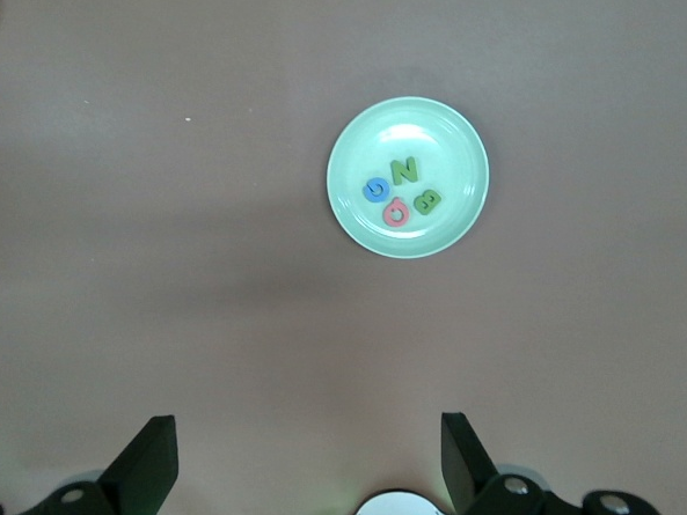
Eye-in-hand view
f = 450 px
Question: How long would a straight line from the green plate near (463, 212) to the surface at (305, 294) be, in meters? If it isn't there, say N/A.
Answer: 0.241 meters

